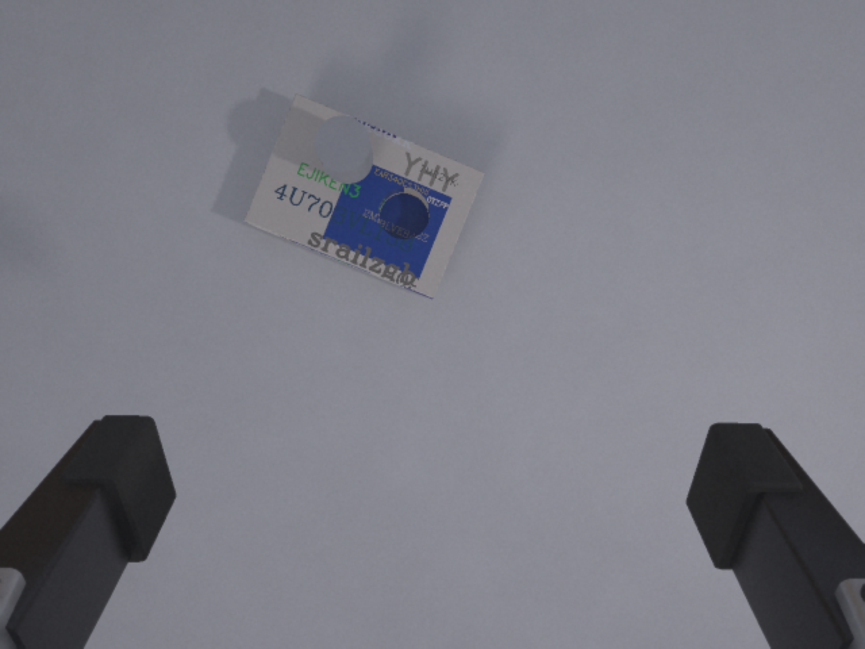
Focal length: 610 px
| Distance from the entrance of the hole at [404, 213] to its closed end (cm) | 1.2 |
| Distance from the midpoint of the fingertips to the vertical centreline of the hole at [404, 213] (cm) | 7.0 |
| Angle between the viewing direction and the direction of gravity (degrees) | 3 |
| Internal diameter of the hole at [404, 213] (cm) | 2.2 |
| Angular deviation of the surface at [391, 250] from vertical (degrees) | 90 |
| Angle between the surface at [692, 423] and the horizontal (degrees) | 0 |
